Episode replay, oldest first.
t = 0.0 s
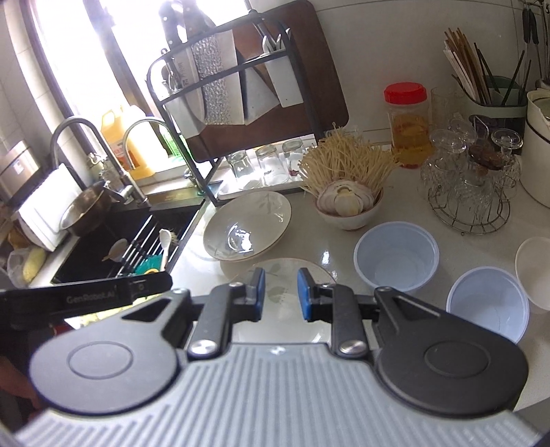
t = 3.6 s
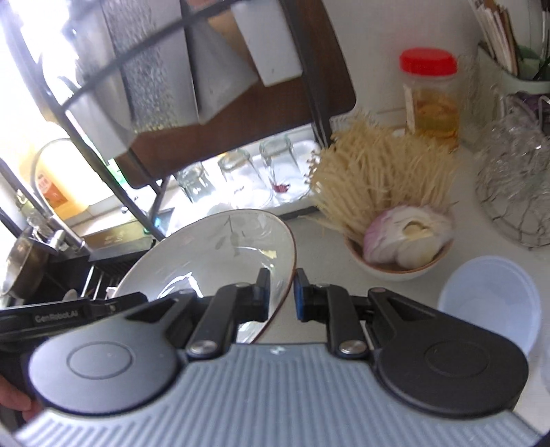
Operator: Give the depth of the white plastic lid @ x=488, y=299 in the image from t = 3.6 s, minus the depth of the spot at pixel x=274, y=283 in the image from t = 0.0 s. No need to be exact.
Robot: -0.18 m
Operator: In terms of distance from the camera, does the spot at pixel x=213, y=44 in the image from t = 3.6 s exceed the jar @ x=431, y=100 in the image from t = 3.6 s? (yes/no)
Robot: no
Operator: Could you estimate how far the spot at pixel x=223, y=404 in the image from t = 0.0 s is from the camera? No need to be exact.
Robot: ~0.04 m
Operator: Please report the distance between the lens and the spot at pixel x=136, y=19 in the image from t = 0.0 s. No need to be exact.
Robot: ~0.55 m
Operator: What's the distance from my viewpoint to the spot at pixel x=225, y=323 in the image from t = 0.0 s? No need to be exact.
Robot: ~0.07 m
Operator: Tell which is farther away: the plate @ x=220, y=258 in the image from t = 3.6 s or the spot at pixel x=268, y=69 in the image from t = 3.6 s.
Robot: the spot at pixel x=268, y=69 in the image from t = 3.6 s
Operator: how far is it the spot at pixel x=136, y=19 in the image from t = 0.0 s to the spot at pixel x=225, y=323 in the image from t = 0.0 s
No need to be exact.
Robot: ~0.92 m
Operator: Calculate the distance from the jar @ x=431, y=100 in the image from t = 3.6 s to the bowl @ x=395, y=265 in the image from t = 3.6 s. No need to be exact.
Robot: ~0.26 m
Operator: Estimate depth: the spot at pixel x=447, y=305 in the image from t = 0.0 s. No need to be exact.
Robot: ~0.23 m
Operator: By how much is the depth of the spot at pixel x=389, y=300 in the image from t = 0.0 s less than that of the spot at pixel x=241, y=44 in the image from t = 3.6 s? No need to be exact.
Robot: 0.14 m
